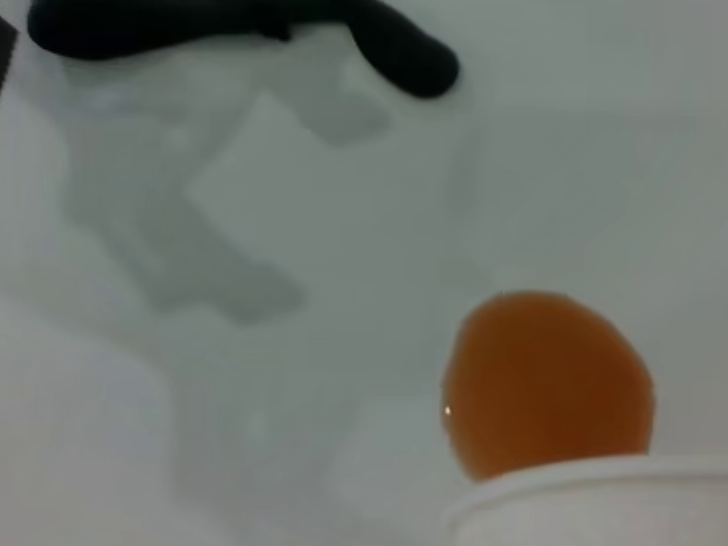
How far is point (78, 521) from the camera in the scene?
272mm

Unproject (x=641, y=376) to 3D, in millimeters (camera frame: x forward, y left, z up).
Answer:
(271, -63, -23)

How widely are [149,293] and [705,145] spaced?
145 millimetres

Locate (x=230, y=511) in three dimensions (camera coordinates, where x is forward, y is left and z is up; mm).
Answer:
(268, 29, -53)

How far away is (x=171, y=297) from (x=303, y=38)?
0.289 ft

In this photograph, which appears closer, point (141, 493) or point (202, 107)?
point (141, 493)

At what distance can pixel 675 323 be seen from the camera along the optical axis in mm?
277

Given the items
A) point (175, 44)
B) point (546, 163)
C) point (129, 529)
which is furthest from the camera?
point (175, 44)

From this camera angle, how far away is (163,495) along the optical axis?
272mm

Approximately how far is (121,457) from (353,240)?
0.251ft

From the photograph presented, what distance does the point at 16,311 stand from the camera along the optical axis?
30.5 cm

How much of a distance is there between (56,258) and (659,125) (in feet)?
0.52

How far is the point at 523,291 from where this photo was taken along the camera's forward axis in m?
0.29

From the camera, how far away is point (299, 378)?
283mm

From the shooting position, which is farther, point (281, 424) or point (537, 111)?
point (537, 111)

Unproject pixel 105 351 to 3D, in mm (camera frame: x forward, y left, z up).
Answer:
(295, 63, -19)

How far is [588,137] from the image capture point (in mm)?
308

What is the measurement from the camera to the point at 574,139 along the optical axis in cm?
30.8

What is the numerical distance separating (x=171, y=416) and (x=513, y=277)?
88 millimetres

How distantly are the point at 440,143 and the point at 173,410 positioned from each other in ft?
0.32

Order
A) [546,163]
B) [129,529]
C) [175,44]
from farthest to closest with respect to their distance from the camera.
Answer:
[175,44] → [546,163] → [129,529]

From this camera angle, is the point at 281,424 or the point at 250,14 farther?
the point at 250,14

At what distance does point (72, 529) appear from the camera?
0.891 feet
